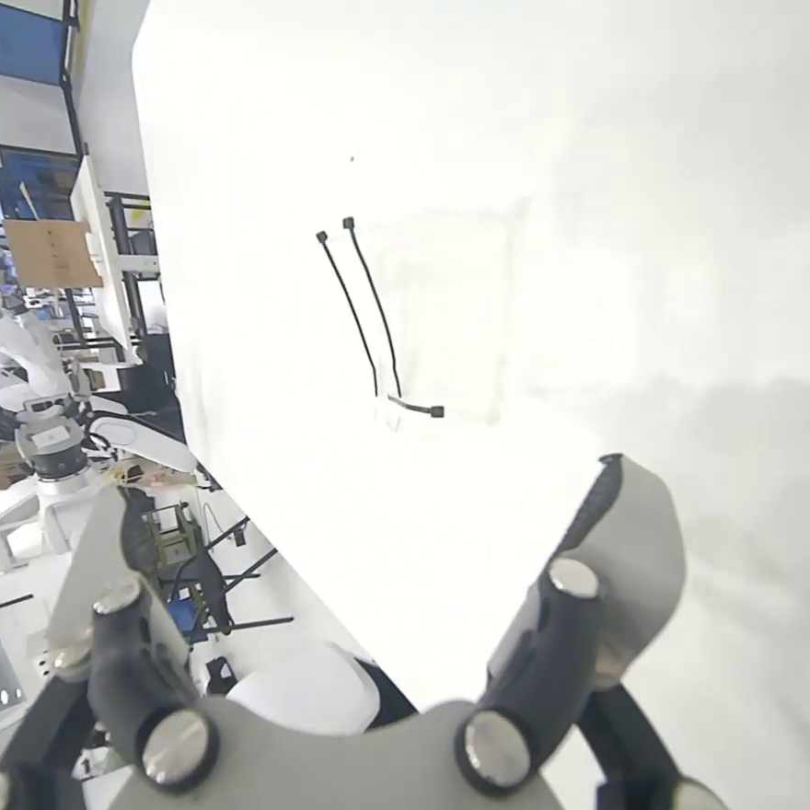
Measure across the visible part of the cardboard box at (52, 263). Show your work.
Real size ≈ 23.6 cm
Edge pixels: (52, 220), (52, 287)
Apparent size = 287 − 220 = 67 px
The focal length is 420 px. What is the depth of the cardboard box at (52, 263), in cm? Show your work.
Distance from the camera = focal length × real size / apparent size = 420 × 23.6 / 67 = 147.9 cm
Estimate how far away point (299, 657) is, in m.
0.626
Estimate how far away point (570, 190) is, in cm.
14.7
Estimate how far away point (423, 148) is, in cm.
19.5
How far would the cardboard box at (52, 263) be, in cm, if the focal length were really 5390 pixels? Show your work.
Distance from the camera = focal length × real size / apparent size = 5390 × 23.6 / 67 = 1898.6 cm
